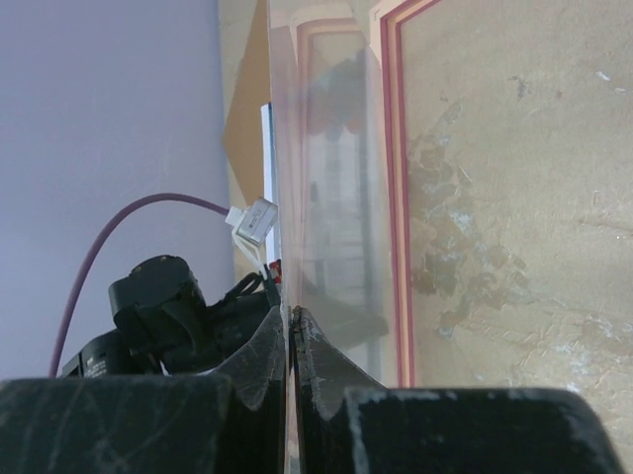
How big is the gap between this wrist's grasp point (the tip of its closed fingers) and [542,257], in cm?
23.0

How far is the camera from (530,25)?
0.990 ft

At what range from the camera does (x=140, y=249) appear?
777 mm

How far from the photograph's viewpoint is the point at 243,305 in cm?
39.1

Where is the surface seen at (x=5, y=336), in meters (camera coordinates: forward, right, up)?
(0.670, -0.508, -0.162)

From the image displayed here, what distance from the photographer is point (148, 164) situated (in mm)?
785

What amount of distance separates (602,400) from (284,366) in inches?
10.82

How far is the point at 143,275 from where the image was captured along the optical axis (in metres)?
0.340

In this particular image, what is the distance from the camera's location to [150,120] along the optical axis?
787 mm

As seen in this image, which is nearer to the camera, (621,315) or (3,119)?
(621,315)

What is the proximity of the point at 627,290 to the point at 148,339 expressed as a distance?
339mm

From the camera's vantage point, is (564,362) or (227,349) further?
(227,349)

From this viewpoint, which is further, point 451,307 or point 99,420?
point 451,307

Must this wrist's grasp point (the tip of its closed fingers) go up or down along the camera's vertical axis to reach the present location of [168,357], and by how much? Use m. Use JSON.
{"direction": "down", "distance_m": 0.076}

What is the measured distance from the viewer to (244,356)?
9.4 cm

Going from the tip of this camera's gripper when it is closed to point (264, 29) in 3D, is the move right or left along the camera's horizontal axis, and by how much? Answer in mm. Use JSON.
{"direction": "left", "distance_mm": 71}

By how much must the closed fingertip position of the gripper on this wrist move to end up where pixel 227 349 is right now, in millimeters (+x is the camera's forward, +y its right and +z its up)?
(229, -70, -72)

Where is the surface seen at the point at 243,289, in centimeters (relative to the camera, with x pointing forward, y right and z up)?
(41.3, -7.1, -5.1)

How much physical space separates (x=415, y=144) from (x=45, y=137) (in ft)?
2.063

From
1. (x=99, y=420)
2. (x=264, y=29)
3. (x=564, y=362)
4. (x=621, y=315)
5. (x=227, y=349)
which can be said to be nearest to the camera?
(x=99, y=420)

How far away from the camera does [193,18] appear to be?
0.826 meters

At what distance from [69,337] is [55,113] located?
15.16 inches

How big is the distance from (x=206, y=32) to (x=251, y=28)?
0.632ft

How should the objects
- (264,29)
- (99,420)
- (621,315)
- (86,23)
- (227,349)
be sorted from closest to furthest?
(99,420)
(621,315)
(227,349)
(264,29)
(86,23)

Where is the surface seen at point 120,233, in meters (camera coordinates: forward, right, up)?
(0.760, -0.355, 0.006)

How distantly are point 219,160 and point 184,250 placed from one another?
0.191 meters

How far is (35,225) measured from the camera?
2.270ft
